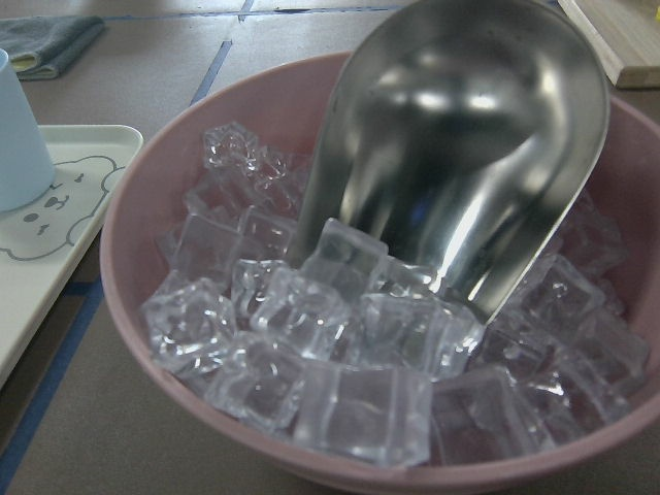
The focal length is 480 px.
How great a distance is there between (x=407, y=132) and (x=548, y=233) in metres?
0.060

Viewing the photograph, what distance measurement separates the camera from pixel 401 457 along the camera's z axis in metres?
0.107

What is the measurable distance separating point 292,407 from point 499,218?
0.095 metres

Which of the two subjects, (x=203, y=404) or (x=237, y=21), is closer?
(x=203, y=404)

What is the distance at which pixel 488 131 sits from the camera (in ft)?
0.536

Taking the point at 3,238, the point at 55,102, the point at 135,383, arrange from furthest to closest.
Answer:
the point at 55,102
the point at 3,238
the point at 135,383

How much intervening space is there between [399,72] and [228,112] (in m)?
0.089

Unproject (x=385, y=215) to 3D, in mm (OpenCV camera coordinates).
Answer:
(20, -13, 177)

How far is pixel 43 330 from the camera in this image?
0.255 meters

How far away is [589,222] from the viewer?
0.623 feet

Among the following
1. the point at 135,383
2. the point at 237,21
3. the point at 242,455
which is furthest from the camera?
the point at 237,21

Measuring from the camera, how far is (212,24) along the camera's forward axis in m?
0.526

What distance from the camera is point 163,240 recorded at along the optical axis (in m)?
0.190

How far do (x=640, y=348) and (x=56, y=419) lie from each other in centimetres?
23.6

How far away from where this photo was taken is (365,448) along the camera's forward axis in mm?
110

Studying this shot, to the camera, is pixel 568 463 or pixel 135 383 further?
pixel 135 383

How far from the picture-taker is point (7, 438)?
0.214m

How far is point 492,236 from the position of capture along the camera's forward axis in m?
0.168

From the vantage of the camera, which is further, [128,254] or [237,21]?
[237,21]

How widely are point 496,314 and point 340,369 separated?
0.061 meters

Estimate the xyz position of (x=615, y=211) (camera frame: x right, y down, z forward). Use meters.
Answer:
(0.114, -0.015, 0.192)

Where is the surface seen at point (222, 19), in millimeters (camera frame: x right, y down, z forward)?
(-121, -258, 534)

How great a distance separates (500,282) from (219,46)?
0.422 meters
